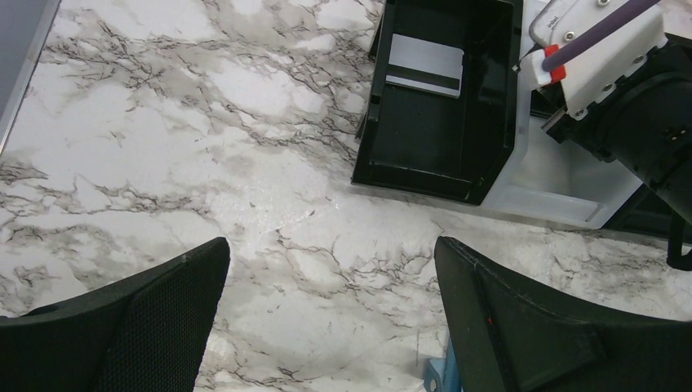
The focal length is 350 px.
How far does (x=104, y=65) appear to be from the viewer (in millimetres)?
329

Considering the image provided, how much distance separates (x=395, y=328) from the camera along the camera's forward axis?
1.059 ft

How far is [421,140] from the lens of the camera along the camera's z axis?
352 millimetres

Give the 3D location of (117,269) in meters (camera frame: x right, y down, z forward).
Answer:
(-0.200, 0.059, 0.302)

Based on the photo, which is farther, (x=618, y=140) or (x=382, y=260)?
(x=382, y=260)

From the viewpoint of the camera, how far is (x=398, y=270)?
332 millimetres

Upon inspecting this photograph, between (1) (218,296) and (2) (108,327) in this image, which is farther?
(1) (218,296)

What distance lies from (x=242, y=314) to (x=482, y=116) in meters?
0.280

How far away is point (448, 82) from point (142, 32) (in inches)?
12.03

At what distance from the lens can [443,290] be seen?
139mm

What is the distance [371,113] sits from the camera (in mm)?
270

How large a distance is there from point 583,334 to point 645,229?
1.188 ft

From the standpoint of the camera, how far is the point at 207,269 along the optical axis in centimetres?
12.5

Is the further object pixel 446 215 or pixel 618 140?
pixel 446 215

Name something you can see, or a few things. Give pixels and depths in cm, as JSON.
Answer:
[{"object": "pale striped card", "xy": [424, 65], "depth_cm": 36.1}]

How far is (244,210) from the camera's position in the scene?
323 mm

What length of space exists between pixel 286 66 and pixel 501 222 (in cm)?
26.5

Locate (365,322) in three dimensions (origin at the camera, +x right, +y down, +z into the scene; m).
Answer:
(0.014, 0.111, 0.320)
